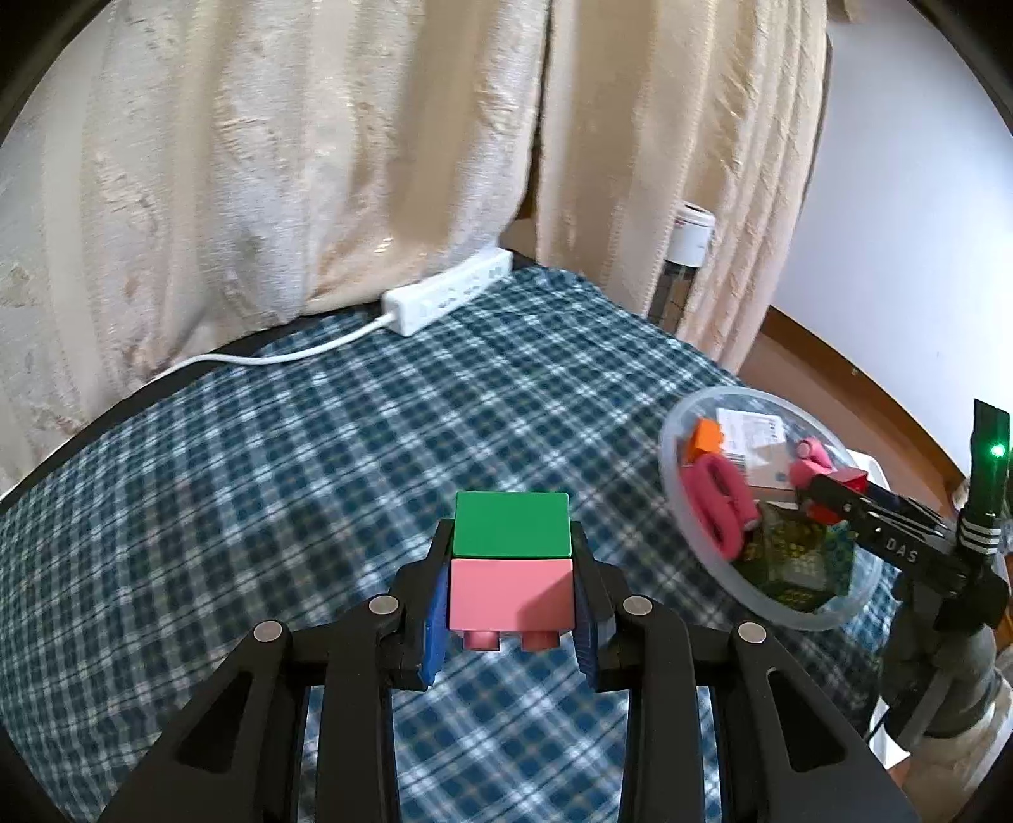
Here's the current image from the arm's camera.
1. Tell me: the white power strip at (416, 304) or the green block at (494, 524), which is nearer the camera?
Looks like the green block.
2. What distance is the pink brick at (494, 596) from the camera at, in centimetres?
Close to 9 cm.
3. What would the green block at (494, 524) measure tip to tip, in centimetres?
Best guess, 3 cm.
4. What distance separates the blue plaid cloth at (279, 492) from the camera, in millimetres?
Close to 241 mm.
